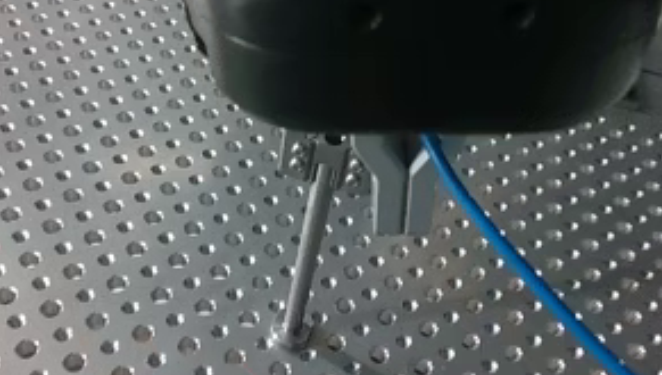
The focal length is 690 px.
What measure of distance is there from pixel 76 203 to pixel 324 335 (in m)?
0.135

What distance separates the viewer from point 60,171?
348mm

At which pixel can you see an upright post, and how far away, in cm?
(312, 237), 25.2 cm

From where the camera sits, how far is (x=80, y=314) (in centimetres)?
29.8

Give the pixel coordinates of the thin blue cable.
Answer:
(544,294)

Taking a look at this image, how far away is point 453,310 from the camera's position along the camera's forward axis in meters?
0.328

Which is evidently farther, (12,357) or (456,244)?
(456,244)

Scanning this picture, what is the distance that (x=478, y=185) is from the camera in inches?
15.23

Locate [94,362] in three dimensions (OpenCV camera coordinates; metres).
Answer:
(-0.096, 0.071, 0.285)

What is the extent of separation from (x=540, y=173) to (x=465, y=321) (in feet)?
0.391

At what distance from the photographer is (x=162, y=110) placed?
387 mm

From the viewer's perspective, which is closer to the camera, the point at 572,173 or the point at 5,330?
the point at 5,330

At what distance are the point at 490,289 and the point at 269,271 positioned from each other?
10.9cm

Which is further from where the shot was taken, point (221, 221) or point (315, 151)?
point (221, 221)

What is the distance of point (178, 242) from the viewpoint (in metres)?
0.330

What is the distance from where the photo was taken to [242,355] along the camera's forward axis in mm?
299

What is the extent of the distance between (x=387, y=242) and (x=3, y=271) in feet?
0.582

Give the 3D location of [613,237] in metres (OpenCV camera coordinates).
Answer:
(0.155, 0.028, 0.376)

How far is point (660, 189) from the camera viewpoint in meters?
0.406
